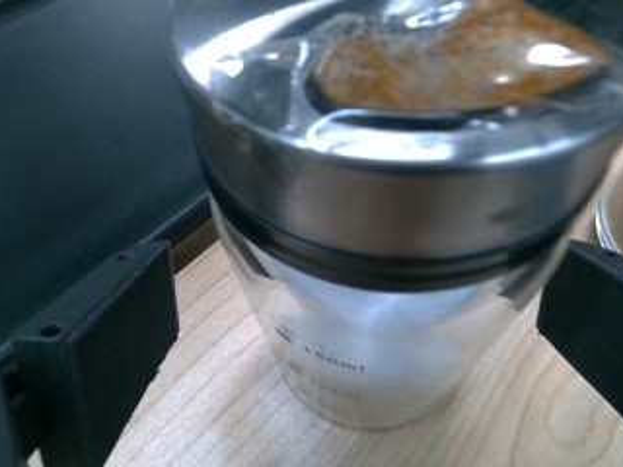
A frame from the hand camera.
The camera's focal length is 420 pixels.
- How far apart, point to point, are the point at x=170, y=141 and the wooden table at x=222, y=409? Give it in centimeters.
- 9 centimeters.
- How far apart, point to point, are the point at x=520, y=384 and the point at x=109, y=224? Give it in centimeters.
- 11 centimeters.
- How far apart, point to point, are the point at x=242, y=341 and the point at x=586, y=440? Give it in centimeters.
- 8 centimeters.
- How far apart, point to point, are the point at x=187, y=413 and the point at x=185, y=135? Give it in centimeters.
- 9 centimeters.
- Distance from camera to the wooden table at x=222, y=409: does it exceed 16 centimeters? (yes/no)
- No.
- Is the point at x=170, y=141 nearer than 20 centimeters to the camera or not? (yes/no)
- Yes.
